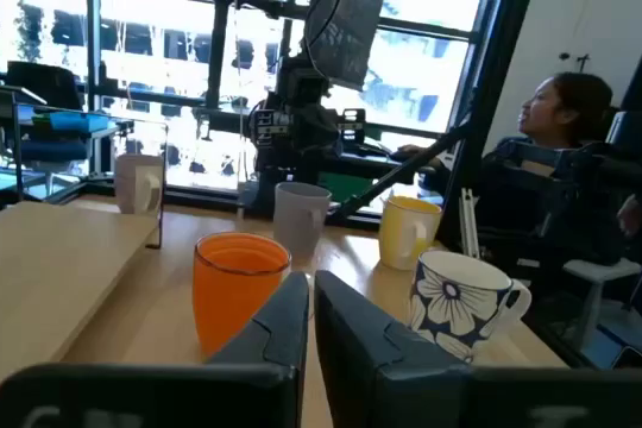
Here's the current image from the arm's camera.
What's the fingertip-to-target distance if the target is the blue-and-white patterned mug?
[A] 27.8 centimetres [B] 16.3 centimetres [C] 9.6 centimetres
[A] 27.8 centimetres
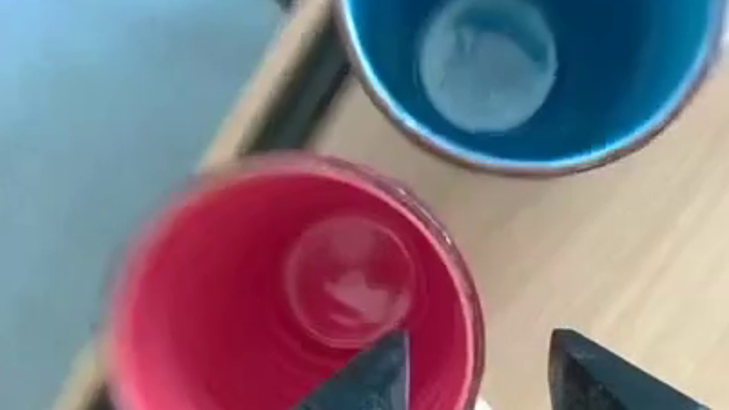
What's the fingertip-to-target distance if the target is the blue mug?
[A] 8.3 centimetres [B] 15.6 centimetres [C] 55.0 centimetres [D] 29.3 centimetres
[B] 15.6 centimetres
